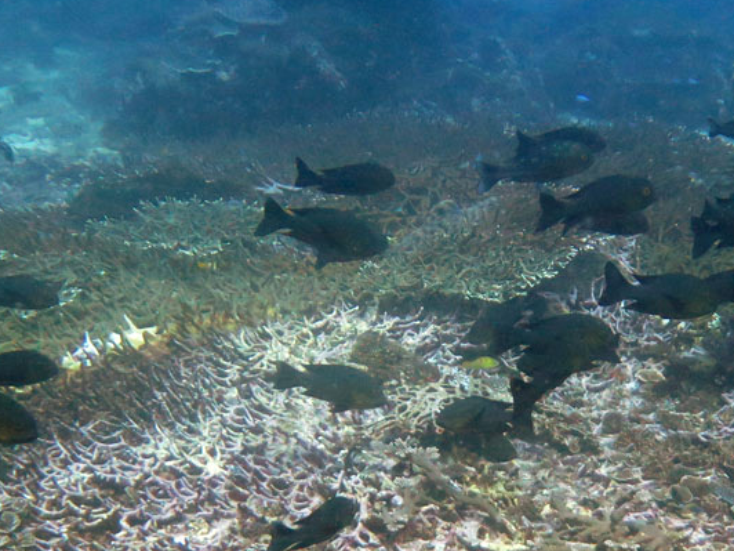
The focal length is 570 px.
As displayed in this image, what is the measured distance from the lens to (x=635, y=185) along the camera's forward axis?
3.22 meters

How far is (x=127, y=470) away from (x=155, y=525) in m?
0.53

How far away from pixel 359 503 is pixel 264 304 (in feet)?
7.75

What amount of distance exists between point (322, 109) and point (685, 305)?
13.5m

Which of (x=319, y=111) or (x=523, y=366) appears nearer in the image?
(x=523, y=366)

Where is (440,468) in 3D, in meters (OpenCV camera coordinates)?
(0.56, 1.36, 4.04)

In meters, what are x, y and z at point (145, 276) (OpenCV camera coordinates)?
(-2.21, -0.01, 6.61)

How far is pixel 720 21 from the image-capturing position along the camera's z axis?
3024cm

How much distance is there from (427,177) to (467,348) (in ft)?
11.7

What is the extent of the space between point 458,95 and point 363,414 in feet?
47.0

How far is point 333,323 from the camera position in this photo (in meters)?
5.64

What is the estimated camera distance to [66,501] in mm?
4475

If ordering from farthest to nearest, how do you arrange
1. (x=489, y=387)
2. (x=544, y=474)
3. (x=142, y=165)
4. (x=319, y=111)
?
(x=319, y=111) → (x=142, y=165) → (x=489, y=387) → (x=544, y=474)

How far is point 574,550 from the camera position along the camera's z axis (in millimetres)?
3372

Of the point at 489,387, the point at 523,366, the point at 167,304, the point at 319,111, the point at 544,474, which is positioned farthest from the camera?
the point at 319,111

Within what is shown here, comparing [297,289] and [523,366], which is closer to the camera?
[523,366]

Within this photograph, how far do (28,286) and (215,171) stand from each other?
21.1ft

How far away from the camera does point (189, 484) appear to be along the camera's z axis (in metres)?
4.45

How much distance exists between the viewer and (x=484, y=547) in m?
3.59

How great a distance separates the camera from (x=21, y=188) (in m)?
15.1

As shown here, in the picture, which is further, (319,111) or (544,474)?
(319,111)

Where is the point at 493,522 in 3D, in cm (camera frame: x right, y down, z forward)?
(86, 163, 372)

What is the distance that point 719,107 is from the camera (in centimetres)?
1539
